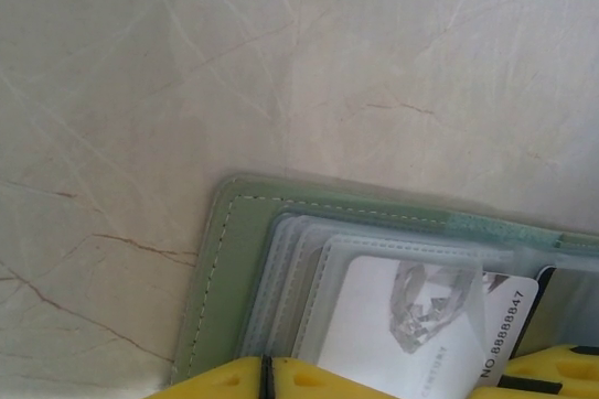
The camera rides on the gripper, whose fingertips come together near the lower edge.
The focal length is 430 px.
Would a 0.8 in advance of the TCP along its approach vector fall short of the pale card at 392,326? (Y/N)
N

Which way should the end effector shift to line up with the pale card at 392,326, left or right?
Right for the pale card at 392,326.

